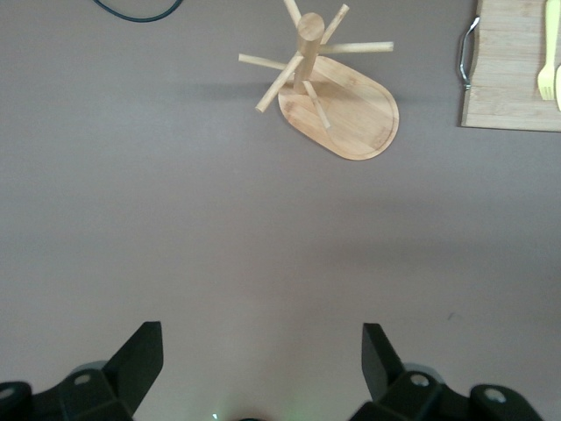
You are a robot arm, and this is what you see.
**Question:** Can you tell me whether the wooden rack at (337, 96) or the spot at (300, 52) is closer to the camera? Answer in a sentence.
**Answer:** It's the spot at (300, 52).

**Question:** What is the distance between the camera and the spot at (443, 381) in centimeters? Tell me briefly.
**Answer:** 68.4 centimetres.

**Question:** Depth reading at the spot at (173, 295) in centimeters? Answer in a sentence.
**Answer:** It's roughly 66.1 centimetres from the lens.

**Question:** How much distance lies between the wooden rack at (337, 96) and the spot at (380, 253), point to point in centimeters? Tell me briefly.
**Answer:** About 29.6 centimetres apart.

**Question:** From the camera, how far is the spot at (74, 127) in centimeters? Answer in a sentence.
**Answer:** Its depth is about 60.9 centimetres.

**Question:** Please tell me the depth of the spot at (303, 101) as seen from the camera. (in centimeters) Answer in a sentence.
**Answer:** It's 58.7 centimetres away.

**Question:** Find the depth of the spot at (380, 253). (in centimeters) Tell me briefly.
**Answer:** Roughly 64.1 centimetres.

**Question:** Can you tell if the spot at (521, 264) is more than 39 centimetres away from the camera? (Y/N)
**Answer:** Y.

